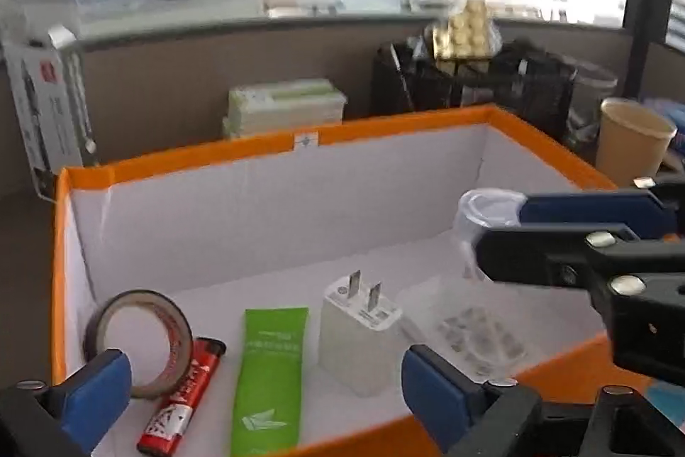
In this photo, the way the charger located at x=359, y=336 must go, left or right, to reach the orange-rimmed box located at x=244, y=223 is left.
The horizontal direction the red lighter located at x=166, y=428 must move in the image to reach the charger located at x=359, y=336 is right.
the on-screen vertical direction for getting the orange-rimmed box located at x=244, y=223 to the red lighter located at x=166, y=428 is down
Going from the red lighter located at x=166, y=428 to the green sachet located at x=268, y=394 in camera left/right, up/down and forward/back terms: 2.0 inches right, 0.6 inches up and 0.5 inches forward.
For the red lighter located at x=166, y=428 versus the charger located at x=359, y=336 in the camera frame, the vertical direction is down.
